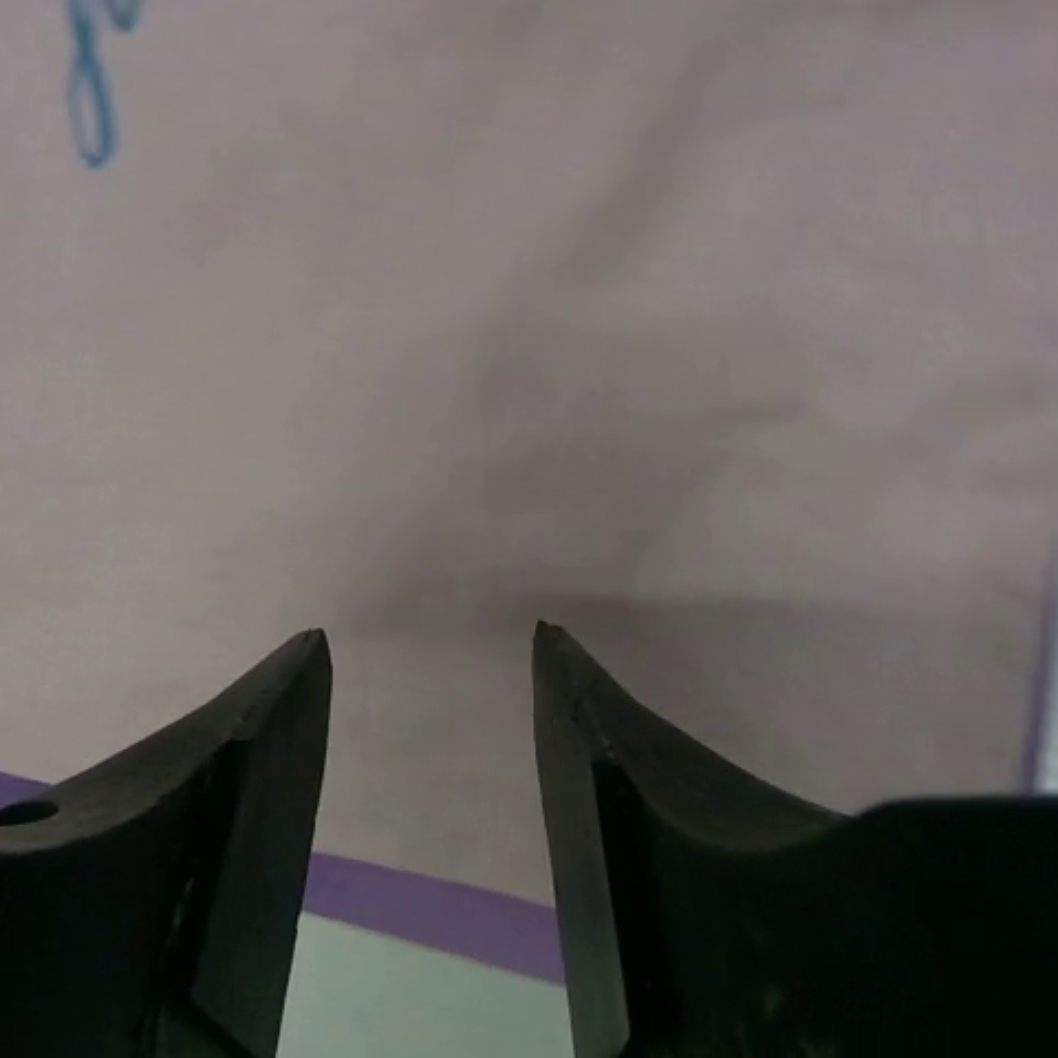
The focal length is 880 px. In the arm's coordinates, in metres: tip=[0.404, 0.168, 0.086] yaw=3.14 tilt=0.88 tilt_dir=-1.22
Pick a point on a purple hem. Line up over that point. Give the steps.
Purple hem: pixel (503, 931)
Where the gripper would land: (529, 606)
Offset right in the image ~ -0.010 m
Offset up in the image ~ -0.081 m
Image right, in the arm's axes = (cos(yaw), sin(yaw)) = (cos(3.14), sin(3.14)) = (-1.000, 0.002)
Image up, in the arm's axes = (-sin(yaw), cos(yaw)) = (-0.002, -1.000)
Move = offset right * image right + offset up * image up = -0.010 * (-1.000, 0.002) + (-0.081) * (-0.002, -1.000) = (0.010, 0.081) m
Goal = tip + move = (0.404, 0.168) + (0.010, 0.081) = (0.414, 0.249) m
Distance to move = sqrt(0.010**2 + 0.081**2) = 0.082 m
Lined up already (within 0.02 m)? 0.082 >= 0.02, so no
